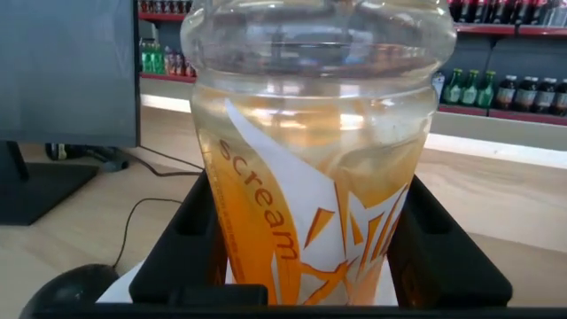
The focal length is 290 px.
Is it the case that point (27, 265) is closer to the camera than point (198, 236)?
Answer:
no
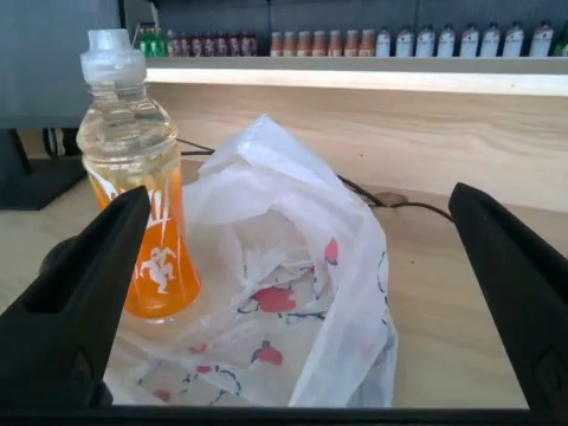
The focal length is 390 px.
Is it the case that point (114, 288) is closer to the camera than point (150, 40)?
Answer:
yes
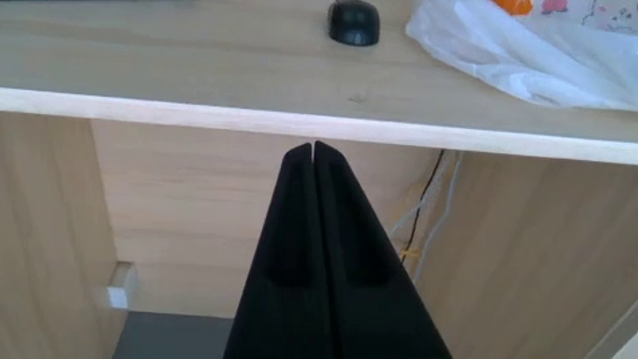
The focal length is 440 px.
Is it the case that point (139, 15) is closer to the camera than point (143, 172)?
Answer:
yes
